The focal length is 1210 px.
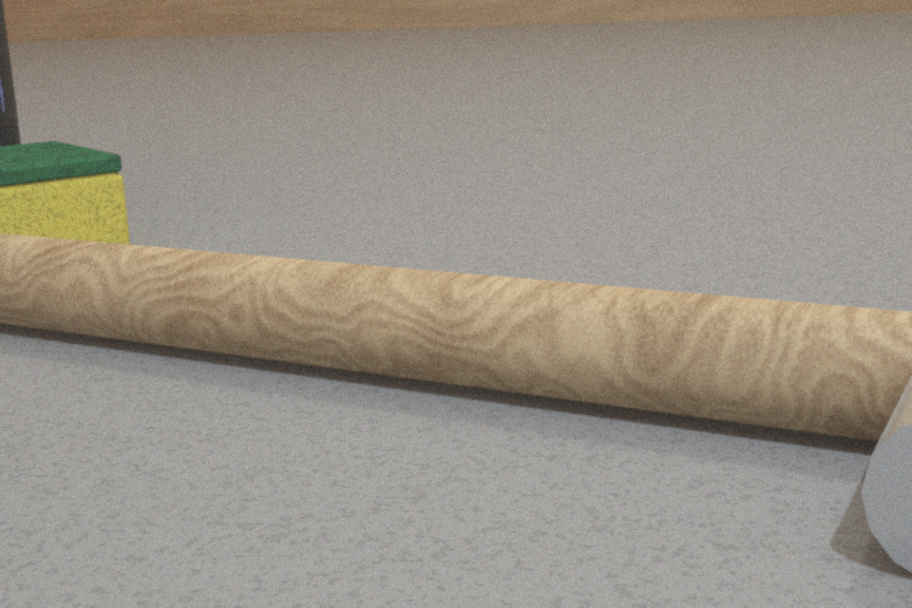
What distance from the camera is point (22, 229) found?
0.400 meters

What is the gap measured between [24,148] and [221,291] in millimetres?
197

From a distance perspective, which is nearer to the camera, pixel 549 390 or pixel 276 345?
pixel 549 390

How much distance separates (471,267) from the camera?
386 millimetres

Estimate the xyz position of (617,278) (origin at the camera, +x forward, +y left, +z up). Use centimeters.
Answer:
(36.4, -4.9, 0.8)

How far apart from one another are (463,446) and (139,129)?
2.130ft

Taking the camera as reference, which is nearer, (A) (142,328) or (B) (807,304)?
(B) (807,304)

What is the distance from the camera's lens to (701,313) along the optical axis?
234 millimetres

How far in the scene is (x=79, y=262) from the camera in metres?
0.307

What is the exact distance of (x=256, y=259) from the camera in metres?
0.289

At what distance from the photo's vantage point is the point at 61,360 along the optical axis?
302mm

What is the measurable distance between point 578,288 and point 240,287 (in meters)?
0.082

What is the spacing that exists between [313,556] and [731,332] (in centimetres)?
9.1

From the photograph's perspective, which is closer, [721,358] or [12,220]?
[721,358]

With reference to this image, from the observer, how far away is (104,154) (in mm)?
419

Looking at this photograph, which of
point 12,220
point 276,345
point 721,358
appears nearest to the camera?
point 721,358

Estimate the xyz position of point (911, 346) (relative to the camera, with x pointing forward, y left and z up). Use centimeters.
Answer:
(21.5, -8.1, -0.8)

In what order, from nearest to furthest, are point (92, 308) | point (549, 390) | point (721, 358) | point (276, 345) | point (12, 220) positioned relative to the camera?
point (721, 358) → point (549, 390) → point (276, 345) → point (92, 308) → point (12, 220)

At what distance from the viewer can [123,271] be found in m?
0.300

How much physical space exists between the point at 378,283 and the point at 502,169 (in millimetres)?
328

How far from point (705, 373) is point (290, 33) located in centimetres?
254.2

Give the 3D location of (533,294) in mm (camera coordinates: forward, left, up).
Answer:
(252, -16, 2)

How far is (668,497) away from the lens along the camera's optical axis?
0.687 ft
